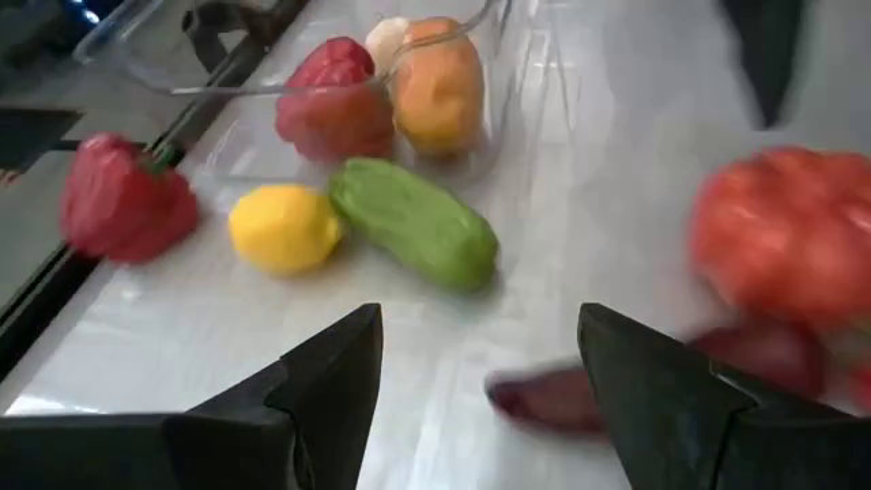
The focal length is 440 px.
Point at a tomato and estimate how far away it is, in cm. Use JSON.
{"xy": [781, 210], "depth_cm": 17.5}
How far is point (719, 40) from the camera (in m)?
0.33
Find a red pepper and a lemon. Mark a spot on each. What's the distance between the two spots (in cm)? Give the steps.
Red pepper: pixel (128, 204), depth: about 27.2 cm
Lemon: pixel (286, 232), depth: about 24.6 cm
Offset in the image plane: about 11.0 cm
Depth offset = 27.2 - 24.6 = 2.6 cm
Total distance = sqrt(offset in the image plane^2 + depth offset^2) = sqrt(11.0^2 + 2.6^2) = 11.3 cm
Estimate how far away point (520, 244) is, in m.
0.26
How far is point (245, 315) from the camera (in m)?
0.27
